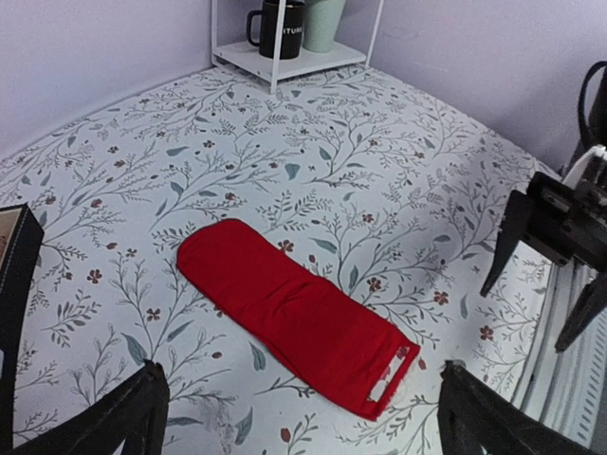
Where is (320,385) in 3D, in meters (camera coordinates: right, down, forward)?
(0.015, 0.128, 0.233)

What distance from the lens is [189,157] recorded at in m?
0.405

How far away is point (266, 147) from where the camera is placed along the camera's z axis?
0.437 m

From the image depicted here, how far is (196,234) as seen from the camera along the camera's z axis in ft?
1.028

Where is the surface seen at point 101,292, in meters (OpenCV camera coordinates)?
(-0.190, 0.066, 0.264)

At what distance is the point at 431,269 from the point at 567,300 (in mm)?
215

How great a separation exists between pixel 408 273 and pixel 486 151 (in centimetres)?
35.9

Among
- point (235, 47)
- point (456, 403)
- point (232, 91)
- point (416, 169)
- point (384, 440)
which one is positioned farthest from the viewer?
point (235, 47)

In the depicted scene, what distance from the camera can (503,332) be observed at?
0.282 meters

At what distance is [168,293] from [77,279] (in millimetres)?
102

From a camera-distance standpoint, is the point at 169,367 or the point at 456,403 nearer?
the point at 456,403

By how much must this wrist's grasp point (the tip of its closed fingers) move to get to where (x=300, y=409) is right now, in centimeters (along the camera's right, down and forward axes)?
(-0.1, 9.3, 12.9)

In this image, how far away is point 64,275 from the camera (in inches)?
10.52

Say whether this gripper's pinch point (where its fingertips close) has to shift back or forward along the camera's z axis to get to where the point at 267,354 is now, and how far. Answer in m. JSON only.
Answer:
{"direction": "forward", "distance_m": 0.158}

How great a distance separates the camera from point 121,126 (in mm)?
444

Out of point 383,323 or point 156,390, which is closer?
point 156,390

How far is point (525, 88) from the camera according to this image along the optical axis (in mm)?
541

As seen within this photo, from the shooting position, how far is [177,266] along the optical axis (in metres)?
0.289

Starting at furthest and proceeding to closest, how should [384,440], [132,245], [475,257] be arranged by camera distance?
[475,257]
[132,245]
[384,440]

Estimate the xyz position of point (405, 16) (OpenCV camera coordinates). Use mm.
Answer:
(251, -495, 639)

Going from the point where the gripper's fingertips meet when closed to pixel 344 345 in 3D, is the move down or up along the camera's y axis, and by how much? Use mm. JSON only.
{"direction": "down", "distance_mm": 50}

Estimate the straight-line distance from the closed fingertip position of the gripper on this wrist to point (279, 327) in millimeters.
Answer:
171

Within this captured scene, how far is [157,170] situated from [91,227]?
0.377 ft

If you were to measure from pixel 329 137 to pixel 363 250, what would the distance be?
20.8cm

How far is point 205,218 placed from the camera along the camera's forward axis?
0.340 metres

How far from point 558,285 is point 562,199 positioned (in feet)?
0.757

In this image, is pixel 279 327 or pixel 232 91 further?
pixel 232 91
